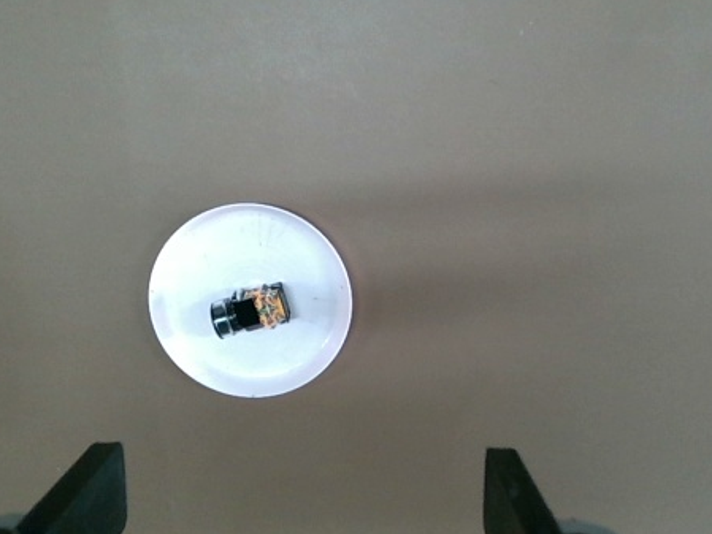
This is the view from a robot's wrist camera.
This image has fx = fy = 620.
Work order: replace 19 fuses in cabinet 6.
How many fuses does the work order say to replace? The work order says to replace 19 fuses.
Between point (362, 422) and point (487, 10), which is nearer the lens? point (487, 10)
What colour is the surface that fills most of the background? The surface is a greyish brown.
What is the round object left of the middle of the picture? It is a plate with a small object lying on it.
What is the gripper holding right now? Nothing.
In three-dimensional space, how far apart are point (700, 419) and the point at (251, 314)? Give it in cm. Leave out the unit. 45.0
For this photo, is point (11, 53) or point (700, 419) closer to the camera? point (11, 53)
